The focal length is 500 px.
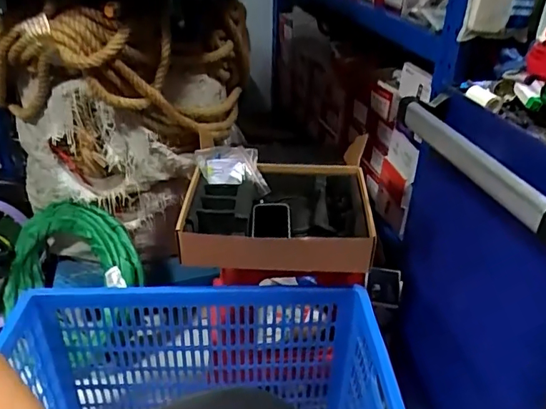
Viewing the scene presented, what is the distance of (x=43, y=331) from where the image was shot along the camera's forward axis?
102.7 centimetres

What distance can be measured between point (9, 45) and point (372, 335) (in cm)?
101.3

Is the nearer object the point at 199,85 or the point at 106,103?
the point at 106,103

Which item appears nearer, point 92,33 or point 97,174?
point 92,33

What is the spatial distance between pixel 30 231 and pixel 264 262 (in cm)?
81.4

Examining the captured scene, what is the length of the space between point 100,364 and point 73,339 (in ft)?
0.304

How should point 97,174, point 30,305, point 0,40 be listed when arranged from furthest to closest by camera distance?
point 97,174 → point 0,40 → point 30,305

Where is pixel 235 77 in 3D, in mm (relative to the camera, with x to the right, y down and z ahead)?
(-105, -355, 1396)

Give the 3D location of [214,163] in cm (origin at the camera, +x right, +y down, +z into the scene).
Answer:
(-13.0, -9.1, 110.1)

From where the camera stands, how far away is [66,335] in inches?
40.89

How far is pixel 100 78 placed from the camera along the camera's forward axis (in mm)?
1096

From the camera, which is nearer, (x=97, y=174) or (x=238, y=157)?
(x=238, y=157)

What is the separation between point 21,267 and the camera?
143.9 centimetres

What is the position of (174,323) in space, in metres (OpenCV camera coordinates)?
(-0.205, 0.248, 1.040)

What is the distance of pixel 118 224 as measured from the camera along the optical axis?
4.151 feet

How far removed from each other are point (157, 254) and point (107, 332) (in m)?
0.446

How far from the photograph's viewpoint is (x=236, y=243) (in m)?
0.916

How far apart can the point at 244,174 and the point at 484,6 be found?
1.989 ft

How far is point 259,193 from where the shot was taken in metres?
1.093

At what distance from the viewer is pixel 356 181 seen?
3.629ft

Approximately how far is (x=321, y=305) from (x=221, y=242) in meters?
0.271

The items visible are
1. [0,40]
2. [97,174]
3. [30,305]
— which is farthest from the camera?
[97,174]

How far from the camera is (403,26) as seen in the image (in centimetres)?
139.0
